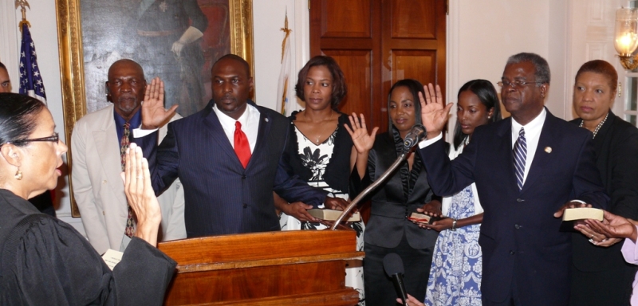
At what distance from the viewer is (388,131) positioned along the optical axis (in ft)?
12.6

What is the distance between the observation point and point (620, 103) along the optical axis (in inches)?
219

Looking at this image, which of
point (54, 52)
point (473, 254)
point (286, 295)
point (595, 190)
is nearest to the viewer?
point (286, 295)

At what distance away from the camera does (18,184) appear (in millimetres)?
1690

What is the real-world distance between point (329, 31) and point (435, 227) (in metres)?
2.73

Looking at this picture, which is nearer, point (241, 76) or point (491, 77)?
point (241, 76)

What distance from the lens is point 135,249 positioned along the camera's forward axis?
1.75 m

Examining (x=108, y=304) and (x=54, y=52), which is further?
(x=54, y=52)

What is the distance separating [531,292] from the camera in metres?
2.78

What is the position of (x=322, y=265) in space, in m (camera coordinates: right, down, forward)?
(0.01, 0.46, 2.31)

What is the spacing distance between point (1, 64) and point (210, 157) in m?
1.69

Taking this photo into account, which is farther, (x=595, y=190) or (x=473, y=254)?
(x=473, y=254)

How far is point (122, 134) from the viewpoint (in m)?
3.77

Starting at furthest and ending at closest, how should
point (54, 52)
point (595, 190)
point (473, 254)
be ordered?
point (54, 52) → point (473, 254) → point (595, 190)

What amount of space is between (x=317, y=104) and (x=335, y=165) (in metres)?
0.42

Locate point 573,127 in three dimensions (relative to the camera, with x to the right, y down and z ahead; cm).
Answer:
(129, -13, 289)

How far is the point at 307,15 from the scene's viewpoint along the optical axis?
215 inches

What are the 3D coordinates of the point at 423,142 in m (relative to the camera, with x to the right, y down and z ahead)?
(0.55, -0.06, 2.98)

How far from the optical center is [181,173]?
3123 millimetres

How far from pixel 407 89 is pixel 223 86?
4.01 ft

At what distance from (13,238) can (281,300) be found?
40.6 inches

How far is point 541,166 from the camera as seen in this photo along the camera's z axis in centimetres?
280

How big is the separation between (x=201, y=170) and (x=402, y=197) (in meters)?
1.32
